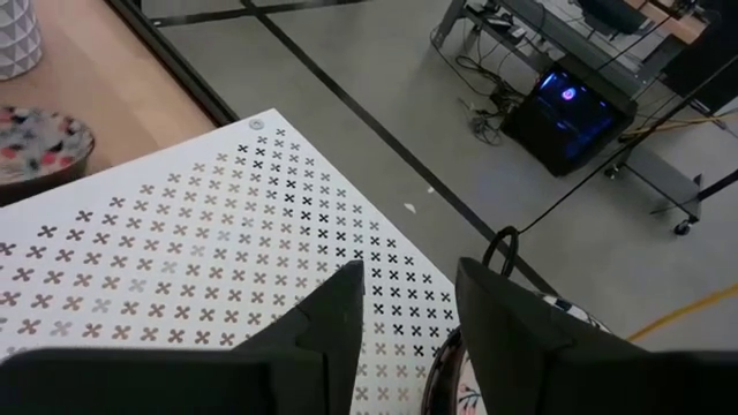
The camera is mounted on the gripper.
Input: The red mini bowl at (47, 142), relative to the gripper: left side or right side?
Output: left
Input: I need the approach-axis distance from the fingertips to the red mini bowl. Answer in mm. Digits only.
Output: 201
